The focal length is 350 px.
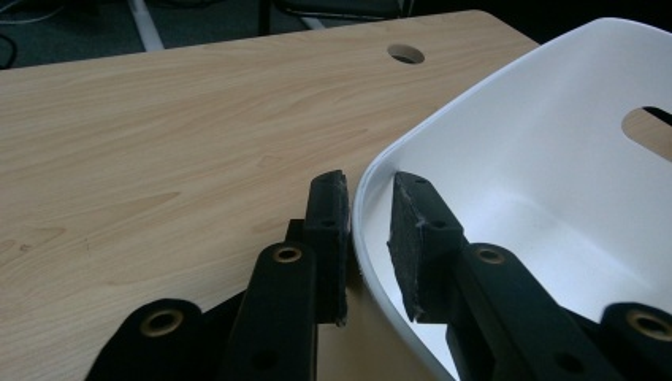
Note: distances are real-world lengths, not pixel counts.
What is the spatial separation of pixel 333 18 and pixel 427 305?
3.356ft

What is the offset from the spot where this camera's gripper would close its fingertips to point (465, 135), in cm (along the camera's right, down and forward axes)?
(5.9, -3.7, 7.0)

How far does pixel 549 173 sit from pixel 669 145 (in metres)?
0.26

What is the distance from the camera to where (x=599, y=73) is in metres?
0.22

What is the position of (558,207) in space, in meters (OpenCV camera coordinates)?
(0.176, 0.013, 0.271)

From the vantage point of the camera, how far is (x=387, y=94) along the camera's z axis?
379 mm

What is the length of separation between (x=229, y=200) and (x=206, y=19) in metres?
1.66

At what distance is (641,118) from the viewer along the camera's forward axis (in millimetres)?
428

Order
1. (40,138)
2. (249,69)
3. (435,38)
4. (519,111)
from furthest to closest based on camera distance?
(435,38) → (249,69) → (40,138) → (519,111)

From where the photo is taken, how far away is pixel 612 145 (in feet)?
0.79

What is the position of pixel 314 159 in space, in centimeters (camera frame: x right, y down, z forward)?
(-1.8, -2.7, 29.7)

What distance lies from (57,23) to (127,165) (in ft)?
5.43

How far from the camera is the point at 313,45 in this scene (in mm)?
422

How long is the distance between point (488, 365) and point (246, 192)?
22.3 cm

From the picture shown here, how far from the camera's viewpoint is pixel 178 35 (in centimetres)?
148.5

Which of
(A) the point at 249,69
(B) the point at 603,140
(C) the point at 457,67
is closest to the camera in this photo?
(B) the point at 603,140

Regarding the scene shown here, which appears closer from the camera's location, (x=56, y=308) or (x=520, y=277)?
(x=520, y=277)

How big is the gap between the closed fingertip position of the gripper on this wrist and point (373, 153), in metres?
0.20

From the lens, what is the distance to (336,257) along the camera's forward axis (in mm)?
79

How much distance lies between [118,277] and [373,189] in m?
0.18

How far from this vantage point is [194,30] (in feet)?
5.02

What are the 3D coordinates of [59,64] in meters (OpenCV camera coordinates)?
(-0.262, -0.120, 0.324)

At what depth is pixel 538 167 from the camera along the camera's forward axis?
26.4 centimetres

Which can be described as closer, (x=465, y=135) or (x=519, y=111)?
(x=465, y=135)

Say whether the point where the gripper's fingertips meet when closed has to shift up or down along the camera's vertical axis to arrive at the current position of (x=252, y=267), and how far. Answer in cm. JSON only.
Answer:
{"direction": "down", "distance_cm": 4.2}

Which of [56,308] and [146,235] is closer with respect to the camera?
[56,308]

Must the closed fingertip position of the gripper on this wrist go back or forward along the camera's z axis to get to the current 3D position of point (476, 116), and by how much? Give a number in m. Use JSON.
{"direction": "forward", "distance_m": 0.067}
